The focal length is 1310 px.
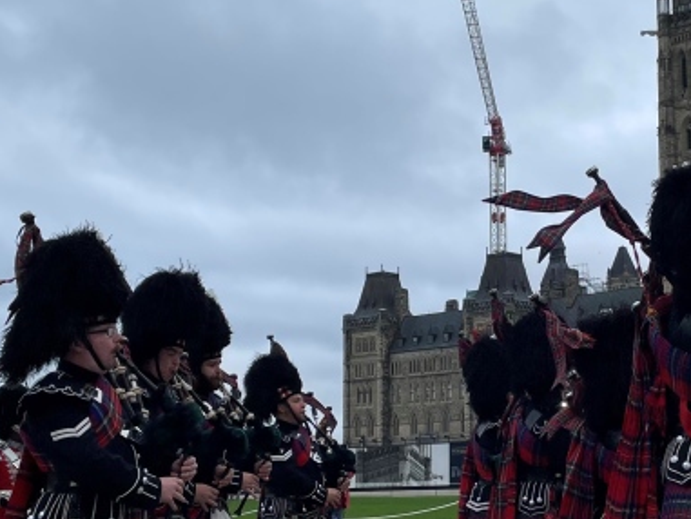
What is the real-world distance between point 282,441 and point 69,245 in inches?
139

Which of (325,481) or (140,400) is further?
(325,481)

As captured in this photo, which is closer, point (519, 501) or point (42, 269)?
point (42, 269)

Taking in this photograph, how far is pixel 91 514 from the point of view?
20.5 feet

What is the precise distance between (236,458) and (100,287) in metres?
1.29

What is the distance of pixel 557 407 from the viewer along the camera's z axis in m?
8.85

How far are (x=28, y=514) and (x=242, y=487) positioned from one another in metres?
1.94

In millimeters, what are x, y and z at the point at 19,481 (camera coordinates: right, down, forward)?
(-1566, 1077, 6594)

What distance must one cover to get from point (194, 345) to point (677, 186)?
10.3 feet

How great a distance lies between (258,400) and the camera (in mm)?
10751

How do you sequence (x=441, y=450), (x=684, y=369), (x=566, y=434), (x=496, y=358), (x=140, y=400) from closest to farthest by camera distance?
(x=684, y=369) < (x=140, y=400) < (x=566, y=434) < (x=496, y=358) < (x=441, y=450)

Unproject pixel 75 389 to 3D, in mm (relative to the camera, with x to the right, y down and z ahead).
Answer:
(-1235, 599, 6247)

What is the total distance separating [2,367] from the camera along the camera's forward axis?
6627 mm

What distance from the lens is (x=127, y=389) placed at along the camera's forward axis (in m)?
6.95

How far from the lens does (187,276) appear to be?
8.16 m

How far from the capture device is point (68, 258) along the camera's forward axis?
6596 mm

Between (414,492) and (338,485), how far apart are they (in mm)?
58716

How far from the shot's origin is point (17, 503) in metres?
6.60

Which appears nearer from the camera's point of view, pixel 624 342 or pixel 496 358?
pixel 624 342

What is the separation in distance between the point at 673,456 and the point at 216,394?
325 centimetres

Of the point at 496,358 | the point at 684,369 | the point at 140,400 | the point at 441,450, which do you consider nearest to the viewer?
the point at 684,369

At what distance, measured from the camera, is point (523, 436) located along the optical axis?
891 cm

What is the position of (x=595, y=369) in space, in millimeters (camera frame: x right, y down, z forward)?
(1394, 614, 7185)
